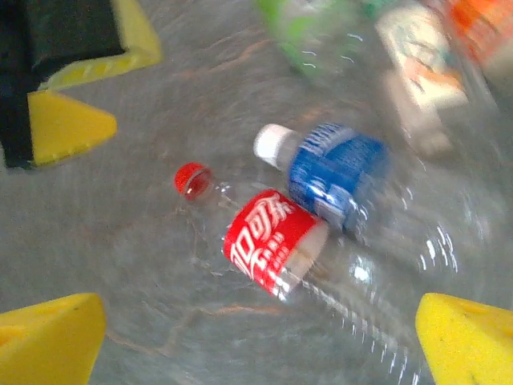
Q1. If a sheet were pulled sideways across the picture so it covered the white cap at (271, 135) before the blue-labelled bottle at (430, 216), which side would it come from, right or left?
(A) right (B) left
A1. (B) left

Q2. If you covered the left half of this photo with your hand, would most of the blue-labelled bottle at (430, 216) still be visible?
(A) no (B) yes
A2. (B) yes

